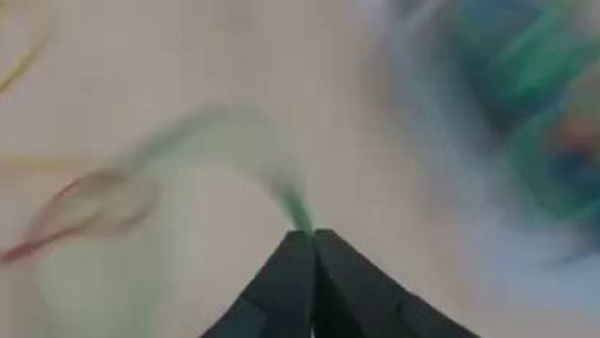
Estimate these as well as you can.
**What depth would a depth sensor at the camera report for the surface at 305,65?**
26.0 centimeters

**distance from camera to the surface at 160,286?**
21.7 centimeters

**distance the surface at 594,310 and the surface at 160,286**
18.9 centimeters

**Looking at this photo, would you say the surface at 497,0 is nearer to the camera than the surface at 561,258?**
No

